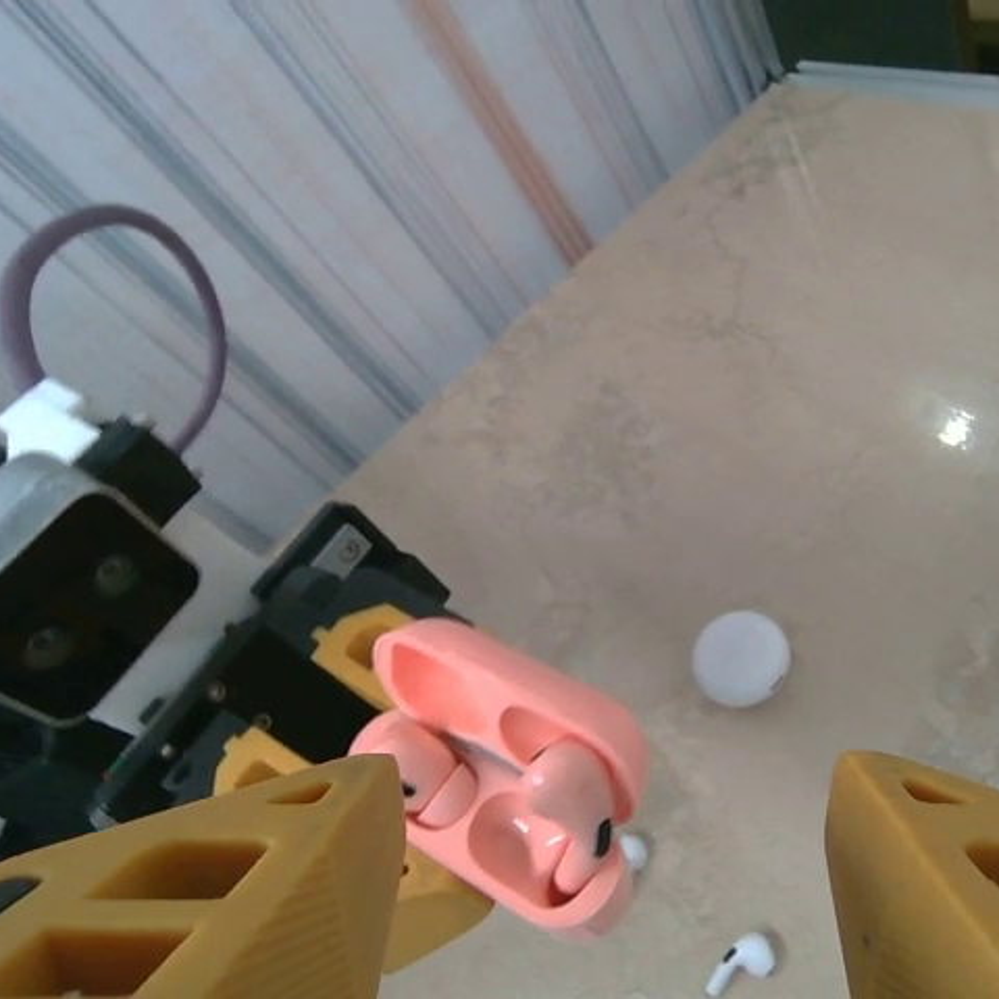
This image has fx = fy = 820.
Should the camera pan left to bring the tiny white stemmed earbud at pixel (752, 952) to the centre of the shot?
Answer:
No.
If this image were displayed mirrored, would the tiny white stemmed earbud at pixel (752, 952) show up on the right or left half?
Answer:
Left.
